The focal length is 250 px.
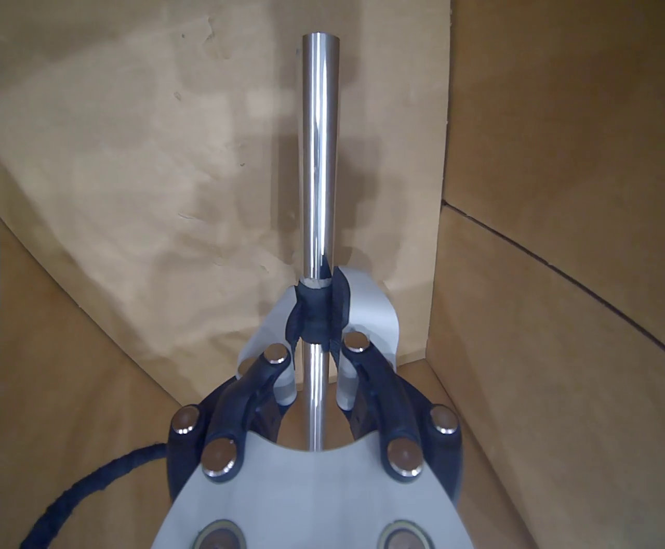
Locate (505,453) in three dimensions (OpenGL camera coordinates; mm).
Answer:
(119, -118, -157)

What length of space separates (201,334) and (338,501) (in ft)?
0.479

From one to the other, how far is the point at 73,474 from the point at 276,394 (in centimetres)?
12.0

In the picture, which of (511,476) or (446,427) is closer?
(446,427)

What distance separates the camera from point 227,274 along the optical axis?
0.485ft

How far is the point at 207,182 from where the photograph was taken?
4.63 inches

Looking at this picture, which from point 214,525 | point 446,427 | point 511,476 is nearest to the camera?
point 214,525

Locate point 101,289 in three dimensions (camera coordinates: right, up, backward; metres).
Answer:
(-0.128, -0.009, -0.138)

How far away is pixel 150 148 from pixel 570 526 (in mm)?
278

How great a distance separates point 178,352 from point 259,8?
0.641ft

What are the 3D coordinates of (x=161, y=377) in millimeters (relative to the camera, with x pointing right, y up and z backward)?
(-123, -77, -184)

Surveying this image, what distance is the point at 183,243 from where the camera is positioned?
13.1cm

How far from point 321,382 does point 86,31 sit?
177 millimetres

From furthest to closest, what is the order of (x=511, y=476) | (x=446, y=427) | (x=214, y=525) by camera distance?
1. (x=511, y=476)
2. (x=446, y=427)
3. (x=214, y=525)

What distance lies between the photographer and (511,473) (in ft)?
0.503

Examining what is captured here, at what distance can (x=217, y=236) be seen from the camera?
0.134 m

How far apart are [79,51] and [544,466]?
292 mm

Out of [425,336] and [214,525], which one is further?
[425,336]

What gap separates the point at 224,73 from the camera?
0.096m

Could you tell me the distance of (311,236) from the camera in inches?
4.20

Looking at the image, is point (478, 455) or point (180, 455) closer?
point (180, 455)

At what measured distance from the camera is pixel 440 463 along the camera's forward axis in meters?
0.063

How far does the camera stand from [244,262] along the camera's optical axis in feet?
0.484
